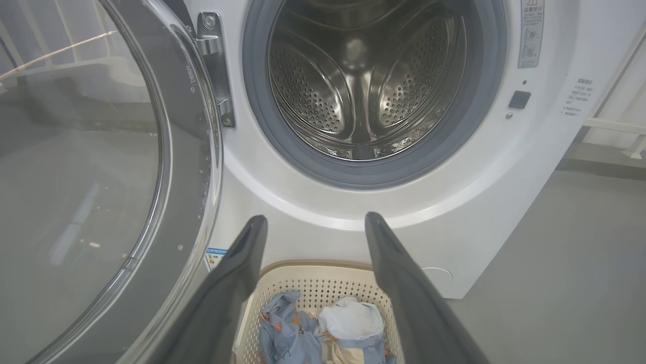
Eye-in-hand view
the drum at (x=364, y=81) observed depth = 24.2 inches
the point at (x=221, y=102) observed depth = 12.9 inches
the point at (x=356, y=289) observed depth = 19.7 inches
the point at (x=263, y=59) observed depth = 12.1 inches
